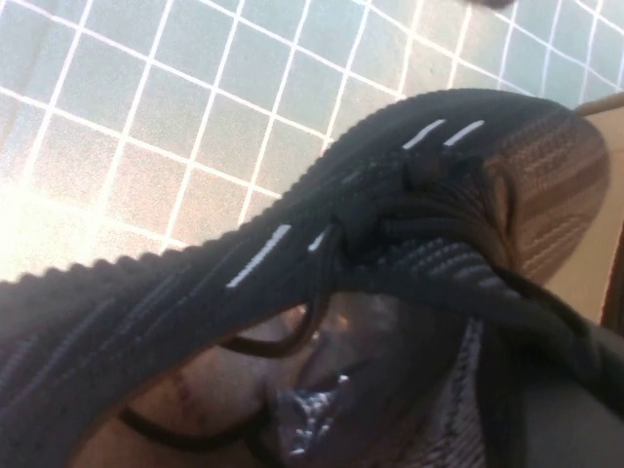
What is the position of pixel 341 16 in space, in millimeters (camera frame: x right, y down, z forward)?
(22, -158, 408)

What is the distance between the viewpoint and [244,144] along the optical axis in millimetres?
372

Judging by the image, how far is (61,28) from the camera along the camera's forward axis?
0.331 meters

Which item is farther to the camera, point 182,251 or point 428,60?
point 428,60

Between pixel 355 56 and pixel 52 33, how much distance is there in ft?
0.631

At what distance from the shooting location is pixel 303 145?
39.0 cm

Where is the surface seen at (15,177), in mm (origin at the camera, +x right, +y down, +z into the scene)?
(-157, -37, 318)

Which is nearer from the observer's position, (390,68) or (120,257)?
(120,257)

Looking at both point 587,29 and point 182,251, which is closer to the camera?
point 182,251

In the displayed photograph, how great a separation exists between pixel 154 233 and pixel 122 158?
4.6cm

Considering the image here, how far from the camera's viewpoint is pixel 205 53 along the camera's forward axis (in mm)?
365

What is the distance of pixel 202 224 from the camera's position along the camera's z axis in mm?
359

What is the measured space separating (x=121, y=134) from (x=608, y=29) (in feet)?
1.396

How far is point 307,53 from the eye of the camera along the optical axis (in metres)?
0.394

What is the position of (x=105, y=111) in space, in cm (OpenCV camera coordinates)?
(-11.6, -7.7, 33.9)

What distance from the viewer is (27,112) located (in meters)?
0.322

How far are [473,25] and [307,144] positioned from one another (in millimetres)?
174

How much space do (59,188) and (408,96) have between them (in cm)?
24.3

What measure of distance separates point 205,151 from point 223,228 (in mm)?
48

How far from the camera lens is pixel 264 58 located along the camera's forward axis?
381 millimetres

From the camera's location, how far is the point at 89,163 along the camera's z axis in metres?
0.334
